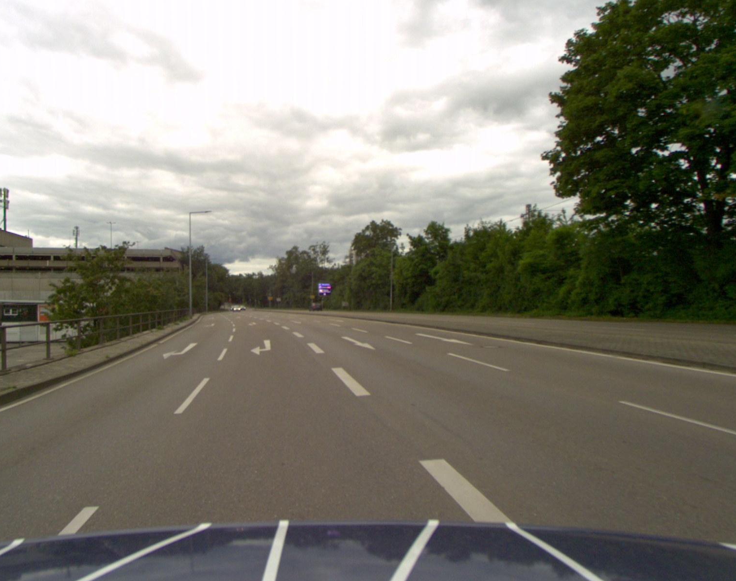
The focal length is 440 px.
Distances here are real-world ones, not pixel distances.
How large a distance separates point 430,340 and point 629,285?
43.7 ft

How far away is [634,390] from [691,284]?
18356mm

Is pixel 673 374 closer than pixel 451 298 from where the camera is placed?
Yes

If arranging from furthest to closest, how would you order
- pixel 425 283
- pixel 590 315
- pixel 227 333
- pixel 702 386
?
pixel 425 283 > pixel 590 315 > pixel 227 333 > pixel 702 386

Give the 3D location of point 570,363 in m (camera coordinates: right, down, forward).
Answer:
(4.94, 1.87, 12.43)

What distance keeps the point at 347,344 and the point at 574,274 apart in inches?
695

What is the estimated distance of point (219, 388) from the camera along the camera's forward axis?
8528 mm

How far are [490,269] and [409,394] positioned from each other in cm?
2797

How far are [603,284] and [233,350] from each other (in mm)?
21705

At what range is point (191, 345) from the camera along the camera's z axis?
56.5ft

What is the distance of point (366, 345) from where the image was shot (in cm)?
1749

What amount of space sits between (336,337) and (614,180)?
13416mm

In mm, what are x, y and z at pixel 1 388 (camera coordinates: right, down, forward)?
(-7276, 1947, 7520)

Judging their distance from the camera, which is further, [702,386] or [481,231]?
[481,231]

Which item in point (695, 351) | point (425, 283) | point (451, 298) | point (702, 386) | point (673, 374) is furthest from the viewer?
point (425, 283)

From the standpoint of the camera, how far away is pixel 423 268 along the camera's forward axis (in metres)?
48.2

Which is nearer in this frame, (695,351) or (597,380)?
(597,380)

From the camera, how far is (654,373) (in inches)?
426

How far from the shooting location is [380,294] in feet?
191

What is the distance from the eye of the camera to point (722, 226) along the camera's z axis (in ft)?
77.3

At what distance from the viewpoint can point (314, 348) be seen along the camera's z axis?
53.6 ft

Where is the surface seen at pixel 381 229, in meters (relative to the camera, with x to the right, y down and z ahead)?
(1.25, -9.08, 67.68)

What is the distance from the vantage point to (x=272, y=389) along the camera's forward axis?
9139 millimetres
